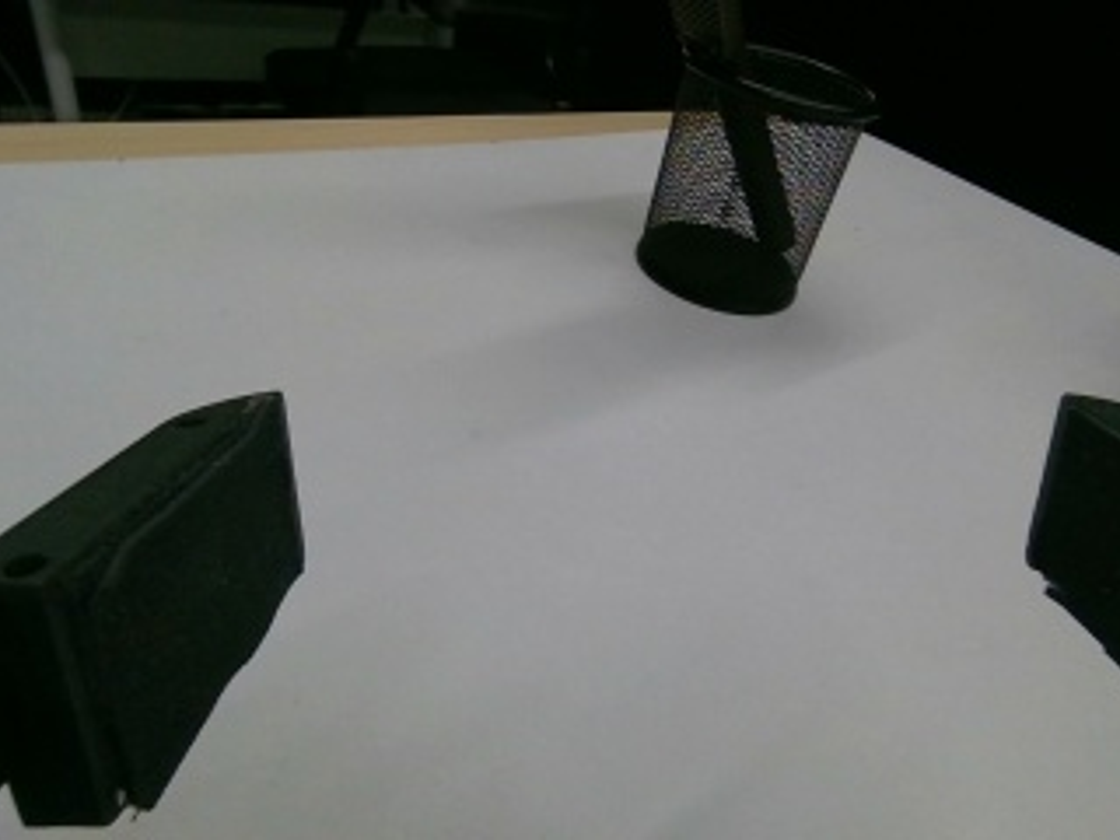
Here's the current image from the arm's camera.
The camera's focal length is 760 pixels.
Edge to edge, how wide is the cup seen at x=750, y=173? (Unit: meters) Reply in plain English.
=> Edge to edge, the cup seen at x=750, y=173 spans 0.074m.
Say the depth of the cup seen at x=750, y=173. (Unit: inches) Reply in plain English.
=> The camera is separated from the cup seen at x=750, y=173 by 12.5in.
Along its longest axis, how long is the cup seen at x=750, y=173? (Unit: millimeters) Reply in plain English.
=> Taking its longest dimension, the cup seen at x=750, y=173 measures about 129mm.
